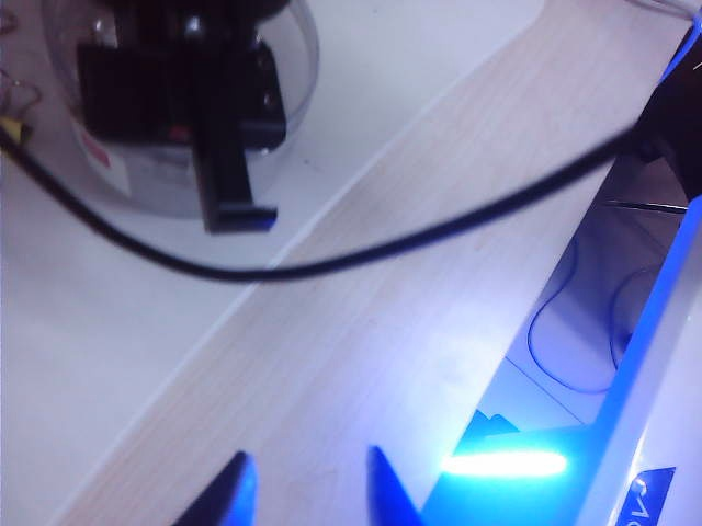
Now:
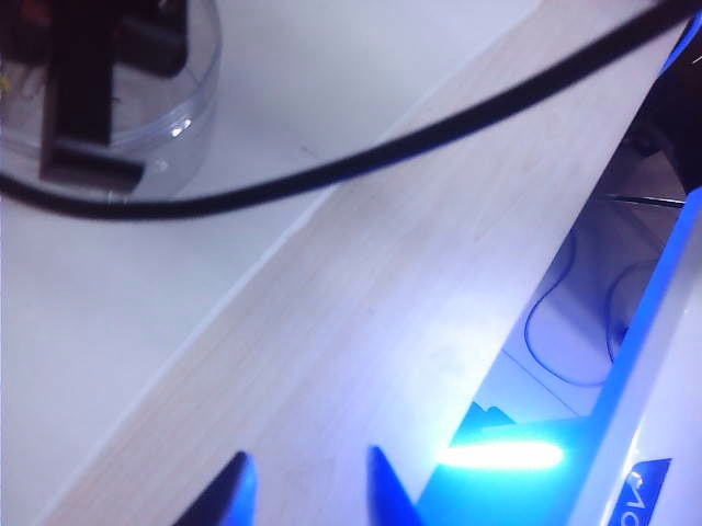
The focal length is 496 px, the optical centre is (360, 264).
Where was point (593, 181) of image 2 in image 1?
[595, 189]
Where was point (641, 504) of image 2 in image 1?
[645, 513]
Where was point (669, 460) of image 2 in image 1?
[673, 469]
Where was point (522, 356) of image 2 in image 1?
[526, 364]
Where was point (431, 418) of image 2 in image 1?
[434, 427]
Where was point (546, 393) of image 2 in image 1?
[550, 401]
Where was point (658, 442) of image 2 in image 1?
[663, 450]
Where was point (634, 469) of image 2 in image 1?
[639, 477]
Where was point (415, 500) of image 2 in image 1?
[418, 506]
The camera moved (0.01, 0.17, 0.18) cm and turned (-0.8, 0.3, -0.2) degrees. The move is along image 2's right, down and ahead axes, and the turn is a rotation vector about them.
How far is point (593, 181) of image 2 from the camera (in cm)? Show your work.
Match in image 1: (595, 189)
Lens distortion: small
Without the rotation = (595, 189) rotated by (0.8, -0.3, 0.2) degrees = (593, 183)
Disparity in y = 183 - 181 = 2 px, too small to triangulate
Depth ≈ 41.5 cm
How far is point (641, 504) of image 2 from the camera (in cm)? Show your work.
Match in image 1: (645, 513)
Lens distortion: small
Without the rotation = (645, 513) rotated by (0.8, -0.3, 0.2) degrees = (639, 505)
Disparity in x = 639 - 641 = -2 px, too small to triangulate
Depth ≈ 31.8 cm
